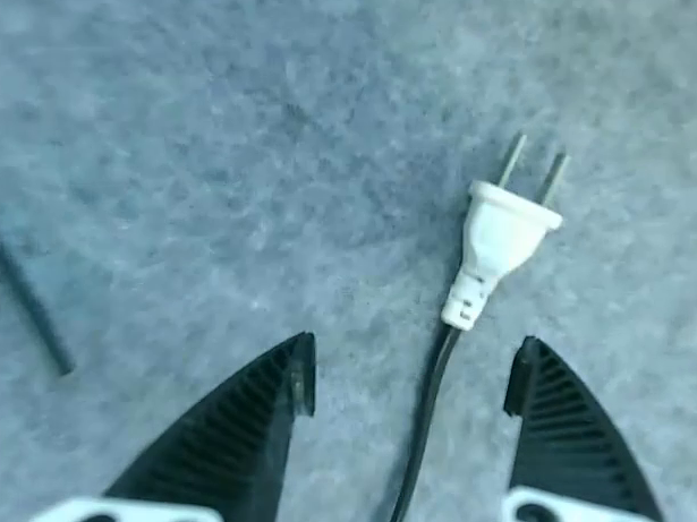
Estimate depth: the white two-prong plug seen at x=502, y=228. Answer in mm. 133 mm
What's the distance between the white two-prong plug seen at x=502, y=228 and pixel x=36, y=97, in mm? 128 mm
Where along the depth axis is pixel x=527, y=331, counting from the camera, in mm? 146 mm
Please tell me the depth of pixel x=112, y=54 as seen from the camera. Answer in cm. 13.7 cm
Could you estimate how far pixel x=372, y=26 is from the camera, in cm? 13.8 cm
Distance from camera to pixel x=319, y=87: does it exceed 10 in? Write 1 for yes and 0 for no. 0
